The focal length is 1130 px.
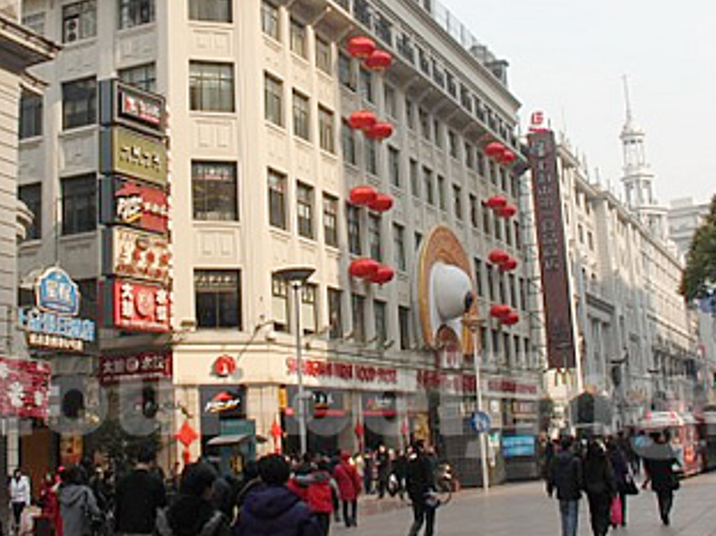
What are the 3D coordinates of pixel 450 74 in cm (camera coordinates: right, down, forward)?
(444, -934, 5429)

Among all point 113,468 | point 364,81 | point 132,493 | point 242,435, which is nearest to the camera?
point 132,493

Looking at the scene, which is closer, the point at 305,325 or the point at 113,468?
the point at 113,468

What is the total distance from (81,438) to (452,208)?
24761 mm

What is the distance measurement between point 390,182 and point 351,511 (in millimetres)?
23136

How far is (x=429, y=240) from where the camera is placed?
48129 millimetres

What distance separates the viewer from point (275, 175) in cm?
3806

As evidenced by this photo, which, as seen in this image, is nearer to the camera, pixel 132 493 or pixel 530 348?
pixel 132 493

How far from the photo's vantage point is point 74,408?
109ft

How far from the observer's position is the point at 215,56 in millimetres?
36847

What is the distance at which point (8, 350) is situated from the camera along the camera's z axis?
995 inches

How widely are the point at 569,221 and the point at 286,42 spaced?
38191mm

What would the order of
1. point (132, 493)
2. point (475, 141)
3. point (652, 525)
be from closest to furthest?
point (132, 493)
point (652, 525)
point (475, 141)

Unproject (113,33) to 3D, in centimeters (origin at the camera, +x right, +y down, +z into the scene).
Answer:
(-813, -782, 3704)

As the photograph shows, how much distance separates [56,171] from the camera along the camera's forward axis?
1428 inches

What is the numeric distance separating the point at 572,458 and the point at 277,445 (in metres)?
18.5

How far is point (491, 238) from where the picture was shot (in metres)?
57.8

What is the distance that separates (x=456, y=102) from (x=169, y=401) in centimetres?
2412

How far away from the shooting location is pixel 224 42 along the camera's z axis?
37109 mm

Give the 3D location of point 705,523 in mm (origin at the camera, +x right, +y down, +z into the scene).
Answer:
(5942, 4358, 19834)

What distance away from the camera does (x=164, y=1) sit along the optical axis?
36.5 meters

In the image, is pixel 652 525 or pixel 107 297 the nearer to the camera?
pixel 652 525

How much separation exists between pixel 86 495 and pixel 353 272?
28.3 metres
